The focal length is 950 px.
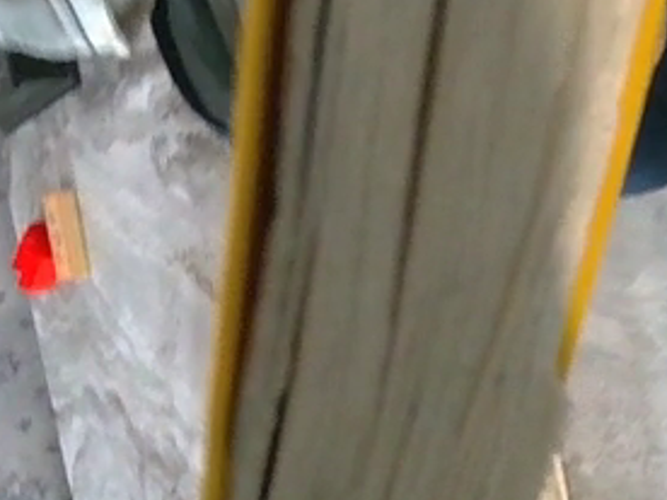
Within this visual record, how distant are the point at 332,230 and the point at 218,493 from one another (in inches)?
0.62

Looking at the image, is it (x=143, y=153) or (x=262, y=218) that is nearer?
(x=262, y=218)

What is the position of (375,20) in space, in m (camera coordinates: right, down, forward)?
(0.002, -0.011, 0.047)

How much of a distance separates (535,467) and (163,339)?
530 mm

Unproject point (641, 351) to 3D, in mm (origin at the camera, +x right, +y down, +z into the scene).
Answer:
(91, 30, 281)

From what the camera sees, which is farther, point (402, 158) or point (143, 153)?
point (143, 153)

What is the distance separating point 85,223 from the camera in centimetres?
64.5

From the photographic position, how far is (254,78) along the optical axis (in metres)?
0.047

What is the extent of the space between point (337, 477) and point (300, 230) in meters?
0.014

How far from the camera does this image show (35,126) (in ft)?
2.265

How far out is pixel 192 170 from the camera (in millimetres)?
498

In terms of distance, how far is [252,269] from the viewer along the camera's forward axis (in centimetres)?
4.9

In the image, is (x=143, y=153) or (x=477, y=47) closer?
(x=477, y=47)

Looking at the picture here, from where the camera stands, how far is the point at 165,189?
52.8 centimetres

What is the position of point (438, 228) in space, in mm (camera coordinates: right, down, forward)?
(6, -1, 51)

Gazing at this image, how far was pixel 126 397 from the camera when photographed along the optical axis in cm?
64.4

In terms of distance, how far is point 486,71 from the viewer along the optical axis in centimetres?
5.0

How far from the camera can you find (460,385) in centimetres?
5.4
